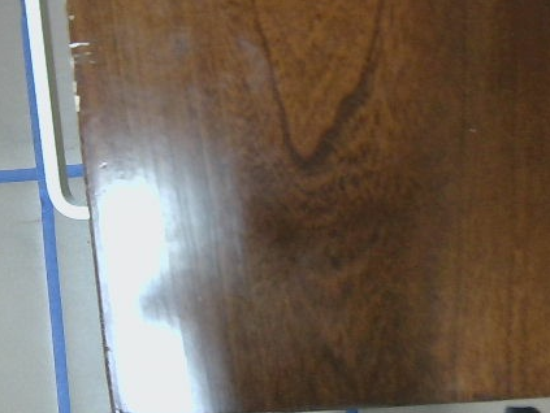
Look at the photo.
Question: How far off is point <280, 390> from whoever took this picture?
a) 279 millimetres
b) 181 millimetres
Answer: a

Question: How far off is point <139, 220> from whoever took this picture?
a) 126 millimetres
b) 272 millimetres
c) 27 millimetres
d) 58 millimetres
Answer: b

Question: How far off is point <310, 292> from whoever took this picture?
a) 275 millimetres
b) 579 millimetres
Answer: a

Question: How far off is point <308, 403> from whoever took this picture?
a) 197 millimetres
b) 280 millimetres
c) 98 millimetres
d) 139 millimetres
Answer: b

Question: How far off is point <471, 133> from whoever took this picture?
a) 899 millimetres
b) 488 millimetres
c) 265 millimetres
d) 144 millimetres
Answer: c

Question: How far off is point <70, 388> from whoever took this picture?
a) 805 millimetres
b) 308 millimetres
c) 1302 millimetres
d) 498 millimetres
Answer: d

